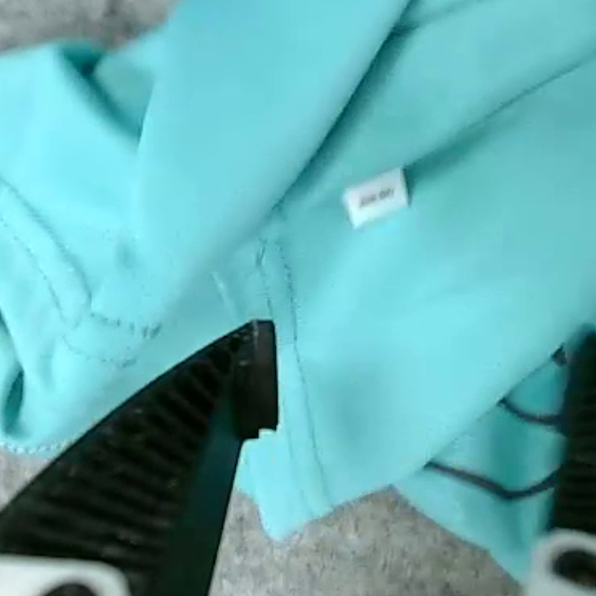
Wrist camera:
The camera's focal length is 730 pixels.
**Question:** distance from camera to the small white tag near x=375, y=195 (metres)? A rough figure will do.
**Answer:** 0.15

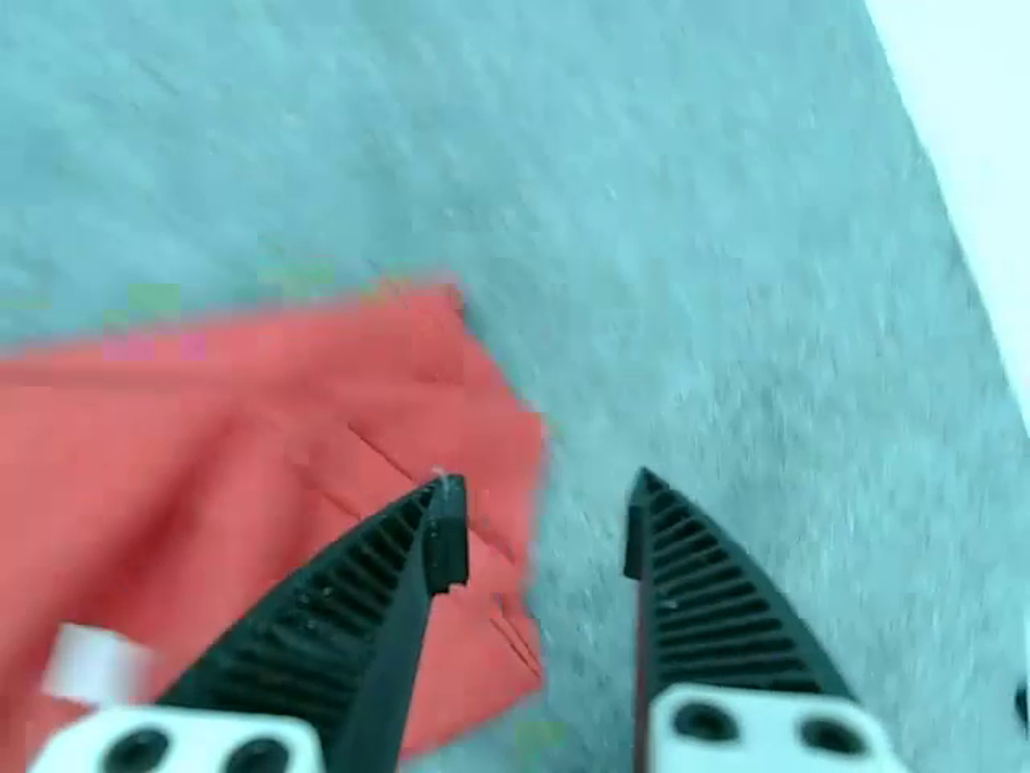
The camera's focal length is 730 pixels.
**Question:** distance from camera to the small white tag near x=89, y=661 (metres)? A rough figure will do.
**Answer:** 0.20

